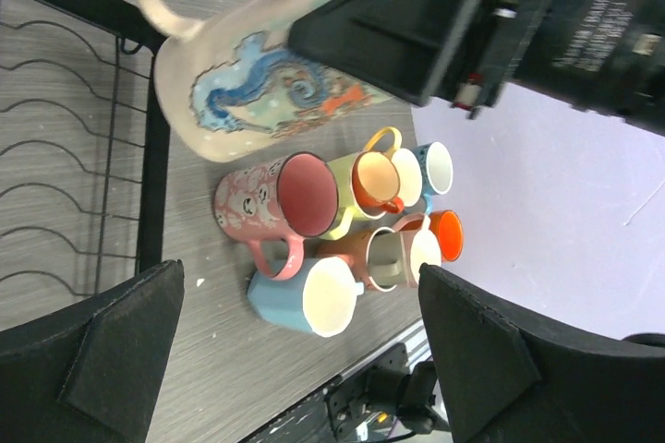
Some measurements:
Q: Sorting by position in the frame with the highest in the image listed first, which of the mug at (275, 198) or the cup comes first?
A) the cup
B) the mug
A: B)
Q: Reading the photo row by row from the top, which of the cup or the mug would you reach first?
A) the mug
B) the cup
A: A)
